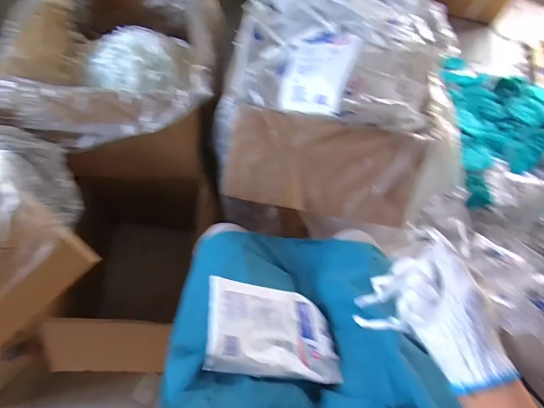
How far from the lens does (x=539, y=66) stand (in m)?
1.661

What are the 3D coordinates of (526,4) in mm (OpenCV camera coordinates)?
(1348, -1056, 1838)

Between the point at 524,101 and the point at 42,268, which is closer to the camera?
the point at 42,268

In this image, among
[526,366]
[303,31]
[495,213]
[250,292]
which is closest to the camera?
[250,292]

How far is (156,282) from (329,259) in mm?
651

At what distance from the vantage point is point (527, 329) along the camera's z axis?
102.3cm

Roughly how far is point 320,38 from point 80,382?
98.9 centimetres

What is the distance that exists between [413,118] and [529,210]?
79.2 centimetres

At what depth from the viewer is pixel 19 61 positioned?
29.64 inches

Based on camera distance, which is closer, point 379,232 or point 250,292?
point 250,292

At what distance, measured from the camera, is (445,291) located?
13.88 inches

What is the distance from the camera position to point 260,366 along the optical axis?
1.432ft

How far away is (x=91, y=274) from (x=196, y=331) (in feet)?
2.023

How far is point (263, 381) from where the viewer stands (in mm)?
431

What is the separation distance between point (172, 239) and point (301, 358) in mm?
685

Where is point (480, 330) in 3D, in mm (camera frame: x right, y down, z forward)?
(200, 122, 332)

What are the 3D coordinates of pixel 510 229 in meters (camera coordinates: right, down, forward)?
(0.782, 0.083, 1.138)

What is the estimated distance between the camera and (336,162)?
67.2cm

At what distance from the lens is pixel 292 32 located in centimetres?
68.0

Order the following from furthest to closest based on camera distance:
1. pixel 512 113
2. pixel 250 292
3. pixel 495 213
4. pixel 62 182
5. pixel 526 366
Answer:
1. pixel 512 113
2. pixel 495 213
3. pixel 526 366
4. pixel 62 182
5. pixel 250 292

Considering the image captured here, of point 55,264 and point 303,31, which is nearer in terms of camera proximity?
point 55,264

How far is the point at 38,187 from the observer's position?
539 millimetres

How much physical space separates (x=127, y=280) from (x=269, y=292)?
2.132ft
